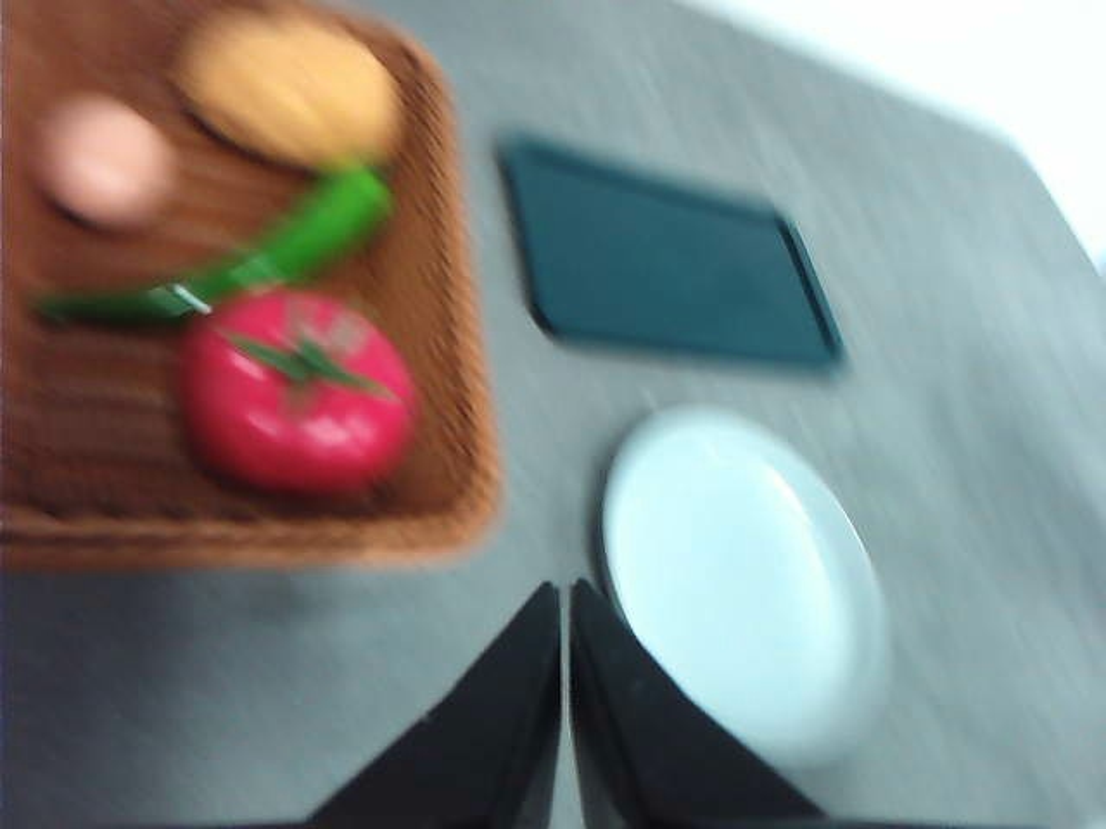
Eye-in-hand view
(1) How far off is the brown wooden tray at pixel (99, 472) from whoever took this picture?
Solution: 28.9 cm
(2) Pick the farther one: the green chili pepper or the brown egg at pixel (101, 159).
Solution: the green chili pepper
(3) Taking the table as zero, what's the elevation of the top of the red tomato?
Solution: 7.9 cm
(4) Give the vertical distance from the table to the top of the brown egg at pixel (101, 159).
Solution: 5.0 cm
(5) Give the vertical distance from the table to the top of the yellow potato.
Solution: 7.2 cm
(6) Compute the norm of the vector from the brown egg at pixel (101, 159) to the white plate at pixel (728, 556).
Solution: 35.0 cm
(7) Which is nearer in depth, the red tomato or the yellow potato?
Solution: the red tomato
